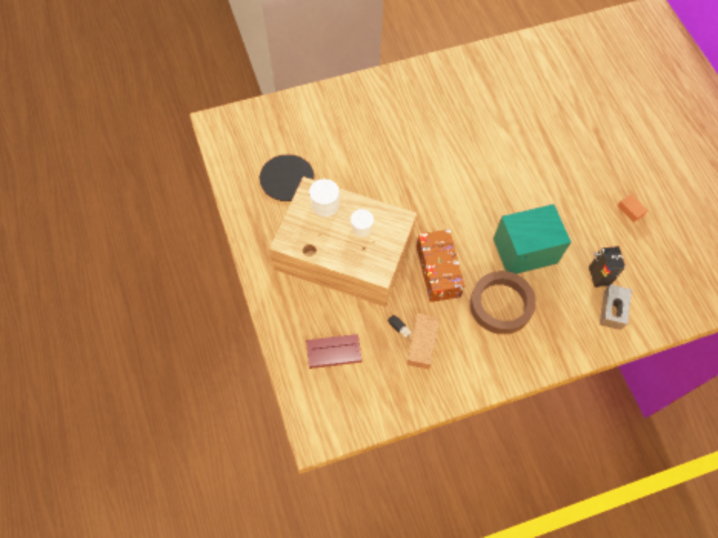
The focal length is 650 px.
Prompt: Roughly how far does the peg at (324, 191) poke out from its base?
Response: about 4 cm

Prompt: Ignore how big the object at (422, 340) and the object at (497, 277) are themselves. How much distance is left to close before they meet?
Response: about 6 cm

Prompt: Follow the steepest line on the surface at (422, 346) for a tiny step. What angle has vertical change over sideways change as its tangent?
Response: about 0 deg

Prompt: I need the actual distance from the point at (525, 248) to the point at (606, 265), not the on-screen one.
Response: about 13 cm

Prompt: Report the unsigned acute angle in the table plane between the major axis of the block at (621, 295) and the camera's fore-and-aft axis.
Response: about 14 deg

